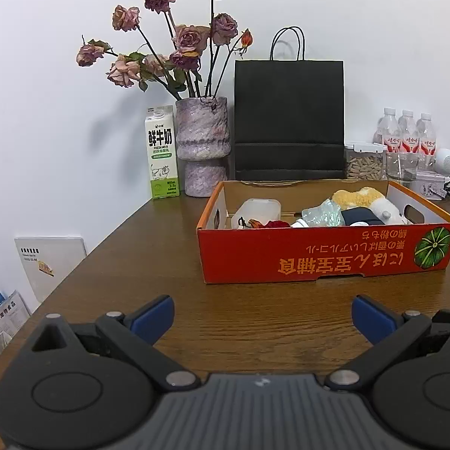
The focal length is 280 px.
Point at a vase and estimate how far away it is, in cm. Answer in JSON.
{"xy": [202, 118], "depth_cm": 59.5}
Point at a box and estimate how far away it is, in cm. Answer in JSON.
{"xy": [279, 253], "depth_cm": 30.7}
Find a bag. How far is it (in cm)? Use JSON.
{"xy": [289, 114], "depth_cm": 60.5}
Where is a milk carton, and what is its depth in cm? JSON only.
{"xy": [158, 121], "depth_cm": 62.1}
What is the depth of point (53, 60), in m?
0.614
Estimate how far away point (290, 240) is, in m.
0.300
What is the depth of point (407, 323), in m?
0.085
